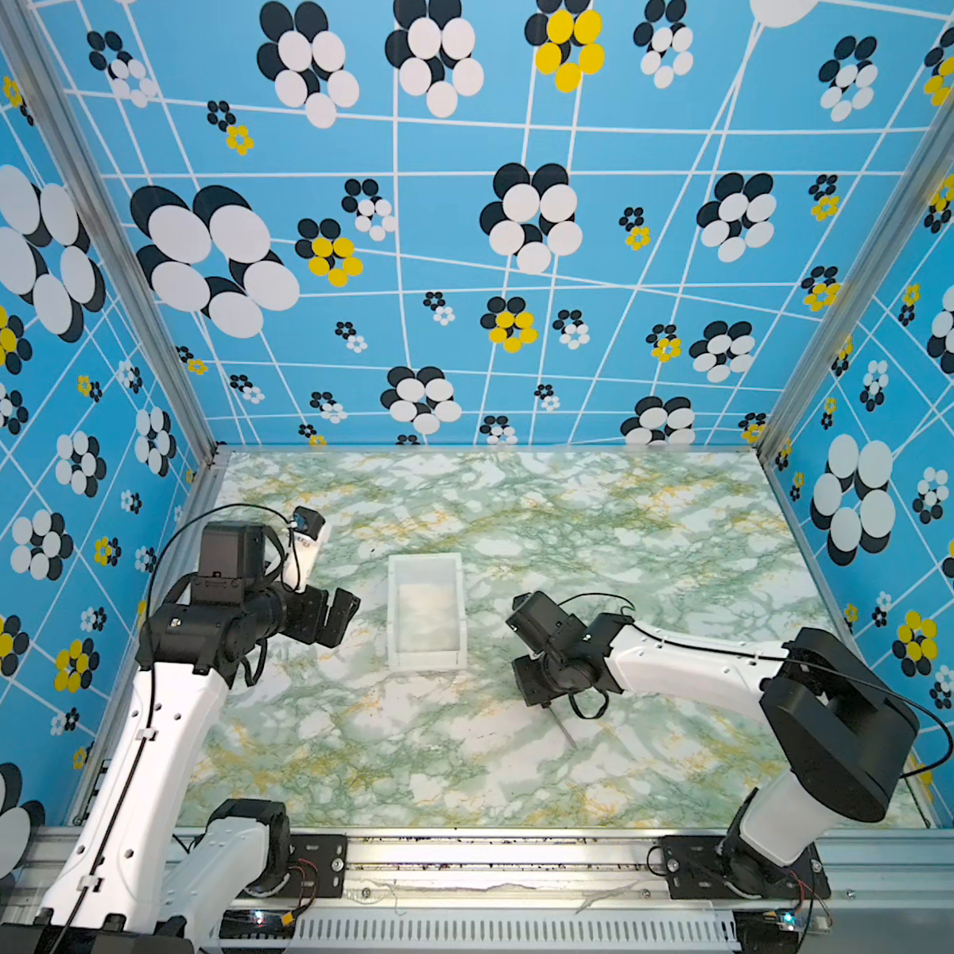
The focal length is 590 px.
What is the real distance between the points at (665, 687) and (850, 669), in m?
0.163
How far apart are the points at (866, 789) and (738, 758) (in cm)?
43.5
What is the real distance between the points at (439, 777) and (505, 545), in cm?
41.4
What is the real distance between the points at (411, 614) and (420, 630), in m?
0.034
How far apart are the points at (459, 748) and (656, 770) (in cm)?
27.9
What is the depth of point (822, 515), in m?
1.086
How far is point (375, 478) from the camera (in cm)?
117.6
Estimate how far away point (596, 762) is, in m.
0.838
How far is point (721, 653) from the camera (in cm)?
53.7
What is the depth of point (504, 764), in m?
0.837
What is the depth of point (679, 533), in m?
1.091
